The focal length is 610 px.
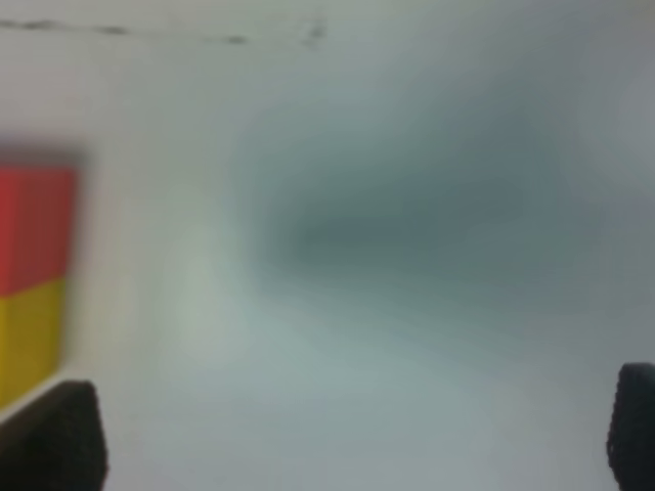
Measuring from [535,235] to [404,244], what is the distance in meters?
0.044

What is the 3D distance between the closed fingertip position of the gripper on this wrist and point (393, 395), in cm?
10.7

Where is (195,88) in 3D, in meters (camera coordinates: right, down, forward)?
(-0.044, -0.055, 0.211)

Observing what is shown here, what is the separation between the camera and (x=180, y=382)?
0.229 m

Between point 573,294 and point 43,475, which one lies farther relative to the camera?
point 573,294

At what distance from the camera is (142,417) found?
23.2cm

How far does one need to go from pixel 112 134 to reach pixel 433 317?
5.09 inches

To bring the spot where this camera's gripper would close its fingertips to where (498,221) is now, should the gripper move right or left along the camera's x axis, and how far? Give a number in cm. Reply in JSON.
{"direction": "right", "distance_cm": 5.4}

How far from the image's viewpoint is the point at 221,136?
0.213 m

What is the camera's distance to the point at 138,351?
228 millimetres

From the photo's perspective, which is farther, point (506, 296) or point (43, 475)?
point (506, 296)

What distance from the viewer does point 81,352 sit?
0.230 m

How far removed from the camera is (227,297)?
0.223 m

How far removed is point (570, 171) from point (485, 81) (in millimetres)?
41

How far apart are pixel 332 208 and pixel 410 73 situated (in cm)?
5.2

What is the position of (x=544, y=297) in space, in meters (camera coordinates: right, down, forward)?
(0.075, 0.016, 0.213)

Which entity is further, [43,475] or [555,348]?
[555,348]

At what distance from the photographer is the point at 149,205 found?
219mm

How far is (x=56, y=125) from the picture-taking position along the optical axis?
21.7 centimetres

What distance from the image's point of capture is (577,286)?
0.212 metres

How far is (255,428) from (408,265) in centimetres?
8.3

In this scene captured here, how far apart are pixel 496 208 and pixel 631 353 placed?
68mm

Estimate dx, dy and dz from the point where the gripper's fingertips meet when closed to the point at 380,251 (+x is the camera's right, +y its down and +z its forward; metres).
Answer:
(0.015, -0.030, 0.096)

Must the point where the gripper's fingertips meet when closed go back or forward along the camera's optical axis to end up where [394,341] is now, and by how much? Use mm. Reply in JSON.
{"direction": "forward", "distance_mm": 100}

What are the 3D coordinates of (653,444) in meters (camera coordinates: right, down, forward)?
(0.055, 0.033, 0.105)
